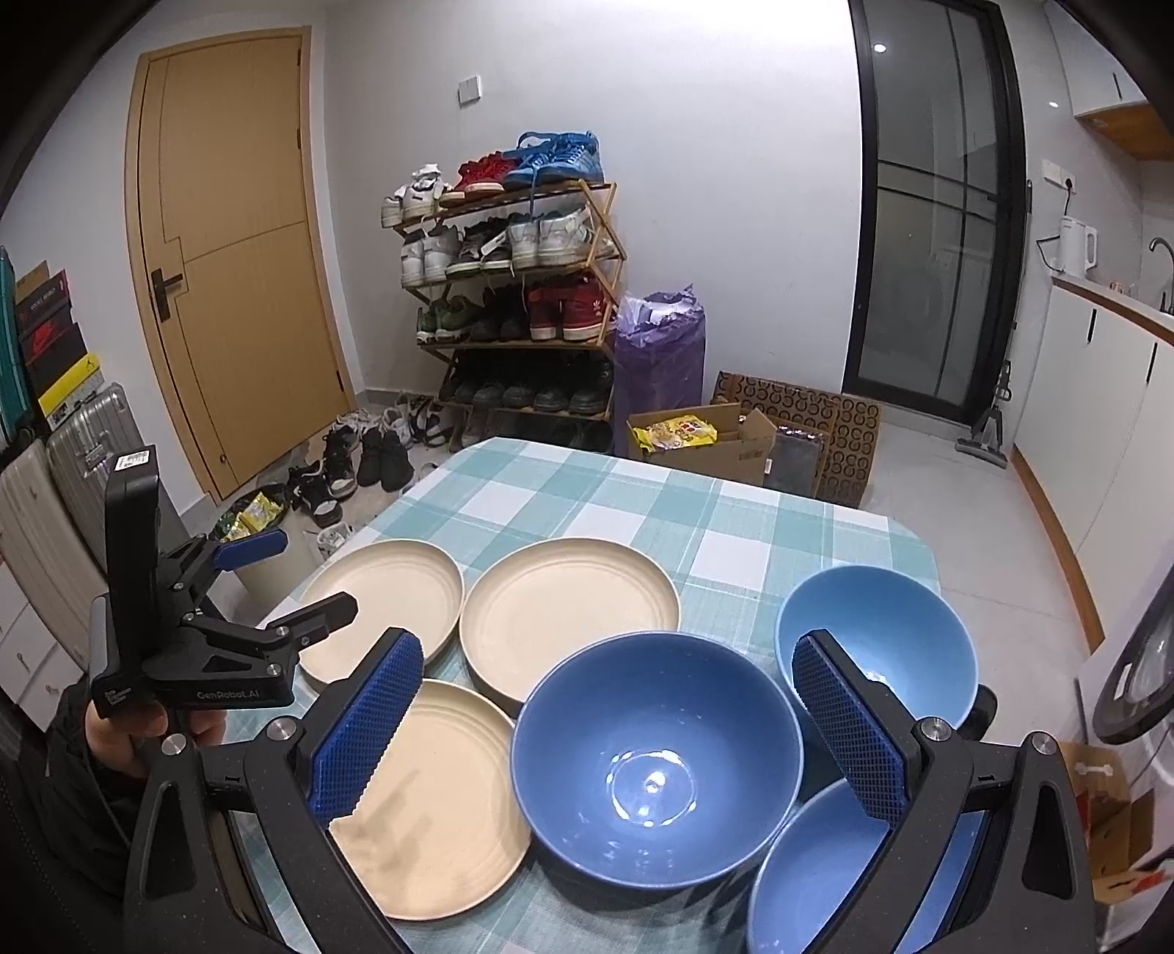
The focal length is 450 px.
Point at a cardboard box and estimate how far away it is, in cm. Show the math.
Position in the image: (706, 439)
Edges: (628, 420), (769, 450)
Apparent span = sqrt((769 - 628)**2 + (450 - 420)**2) = 144 px
Actual span ~ 34.0 cm
Depth = focal length * actual span / apparent span = 450 * 34.0 / 144 = 106.2 cm
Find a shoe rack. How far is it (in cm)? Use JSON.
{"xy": [514, 310], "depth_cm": 119.8}
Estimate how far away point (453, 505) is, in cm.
56.8
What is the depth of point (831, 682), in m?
0.089
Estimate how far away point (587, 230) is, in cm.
97.5
